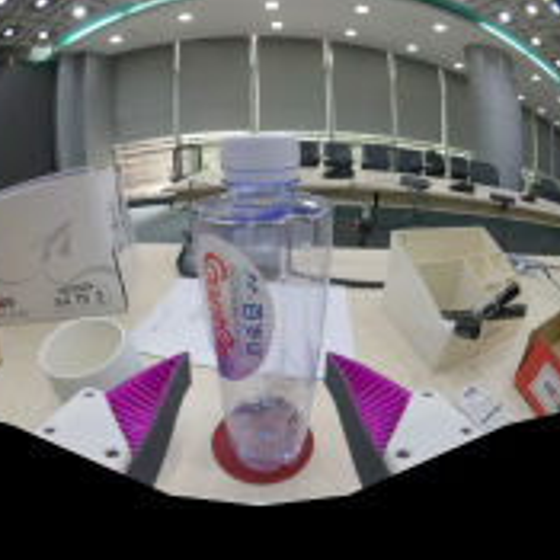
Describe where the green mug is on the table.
The mug is white, not green; it's on the left.

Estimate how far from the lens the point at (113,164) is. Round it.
419 centimetres

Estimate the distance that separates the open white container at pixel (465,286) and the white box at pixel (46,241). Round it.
60 centimetres

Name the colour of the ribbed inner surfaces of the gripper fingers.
Bright purple or magenta

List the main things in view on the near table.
Bottle, round coaster, mug, papers, boxes, desk organizer, black pen-like items

